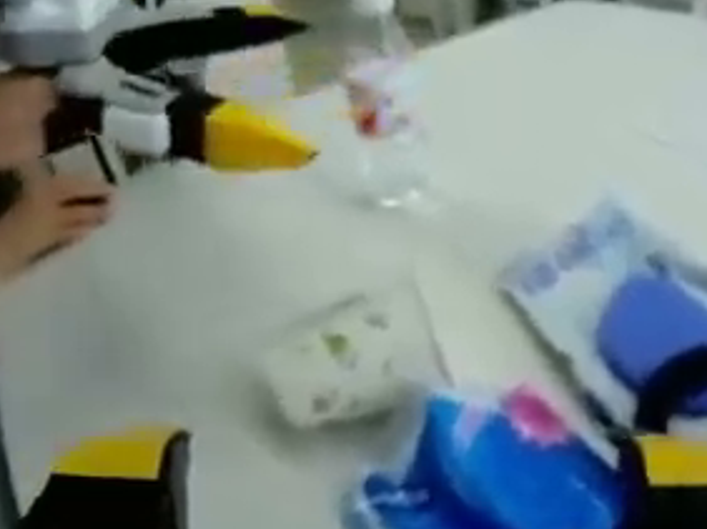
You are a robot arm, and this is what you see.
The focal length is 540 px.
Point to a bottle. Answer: 379,109
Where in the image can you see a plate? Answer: There isn't a plate in this view.
